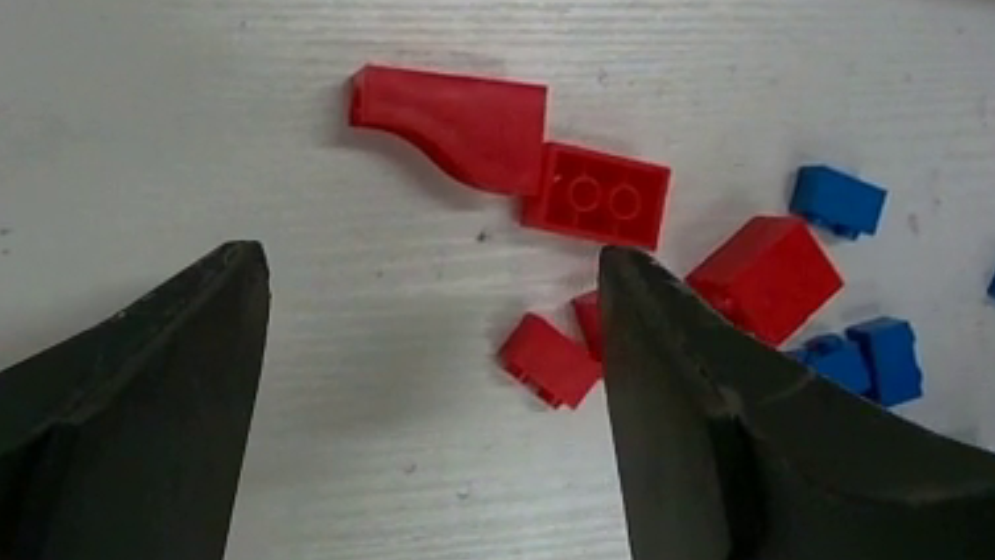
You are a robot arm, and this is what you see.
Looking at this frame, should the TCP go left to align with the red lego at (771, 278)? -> no
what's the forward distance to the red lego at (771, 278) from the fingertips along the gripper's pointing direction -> 2.0 cm
